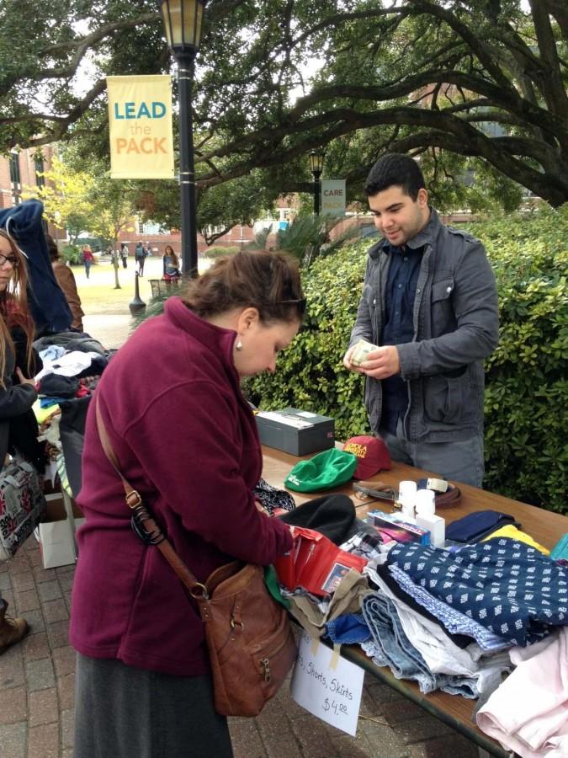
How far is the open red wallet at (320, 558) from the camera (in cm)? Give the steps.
Edge pixels: (289, 531), (366, 564)
Actual size ≈ 22.6 cm
Size in pixels = √((366 − 289)² + (564 − 531)²) = 84 px
Focal length ≈ 620 px
Distance from the camera = focal length × actual size / size in pixels = 620 × 22.6 / 84 = 166.8 cm
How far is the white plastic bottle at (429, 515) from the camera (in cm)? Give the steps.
Edge pixels: (418, 490), (440, 547)
Actual size ≈ 19.4 cm
Size in pixels = √((440 − 418)² + (547 − 490)²) = 61 px
Distance from the camera = focal length × actual size / size in pixels = 620 × 19.4 / 61 = 197.2 cm
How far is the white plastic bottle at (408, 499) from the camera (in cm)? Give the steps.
Edge pixels: (408, 480), (406, 517)
Actual size ≈ 12.5 cm
Size in pixels = √((408 − 406)² + (517 − 480)²) = 37 px
Distance from the camera = focal length × actual size / size in pixels = 620 × 12.5 / 37 = 209.5 cm
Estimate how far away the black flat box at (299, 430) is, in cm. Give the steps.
Edge pixels: (258, 432), (334, 432)
Actual size ≈ 36.5 cm
Size in pixels = 334 − 258 = 76 px
Distance from the camera = focal length × actual size / size in pixels = 620 × 36.5 / 76 = 297.8 cm
